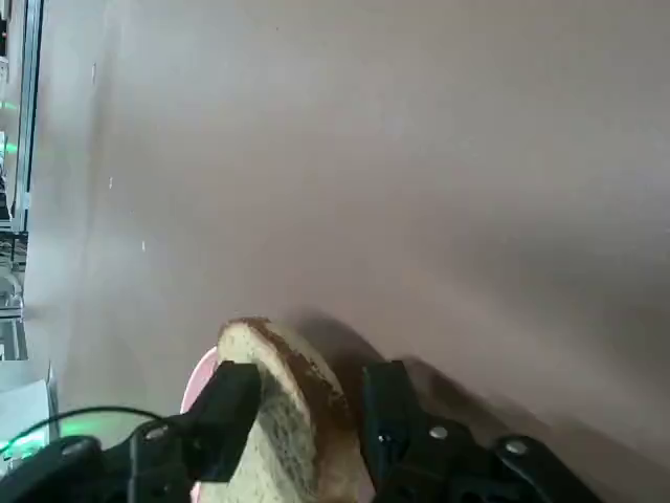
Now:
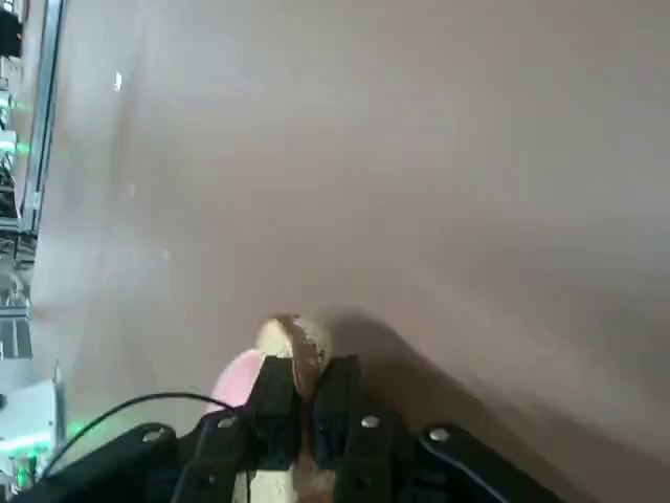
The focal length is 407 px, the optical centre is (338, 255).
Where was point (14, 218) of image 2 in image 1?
[7, 219]
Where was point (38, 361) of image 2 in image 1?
[34, 362]
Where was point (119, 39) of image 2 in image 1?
[94, 33]
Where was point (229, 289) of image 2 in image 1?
[202, 288]
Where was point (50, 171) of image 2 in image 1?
[37, 171]
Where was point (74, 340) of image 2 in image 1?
[65, 341]
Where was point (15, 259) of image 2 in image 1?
[12, 261]
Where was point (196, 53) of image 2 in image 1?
[164, 46]
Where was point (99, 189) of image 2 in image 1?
[82, 188]
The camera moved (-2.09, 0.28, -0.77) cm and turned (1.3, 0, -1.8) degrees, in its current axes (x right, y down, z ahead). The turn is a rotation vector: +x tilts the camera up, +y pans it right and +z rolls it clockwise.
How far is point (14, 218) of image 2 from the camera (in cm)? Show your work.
In image 1: (7, 219)
Lens distortion: small
Corrected for the turn = (7, 219) rotated by (-1.3, 0, 1.8) degrees = (9, 218)
Parallax in x = 9 − 14 = -5 px, too small to triangulate
Depth by eye ≈ 199.7 cm
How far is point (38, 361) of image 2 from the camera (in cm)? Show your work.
In image 1: (34, 362)
Lens distortion: small
Corrected for the turn = (34, 362) rotated by (-1.3, 0, 1.8) degrees = (29, 362)
Parallax in x = 29 − 38 = -9 px, too small to triangulate
Depth by eye ≈ 116.9 cm
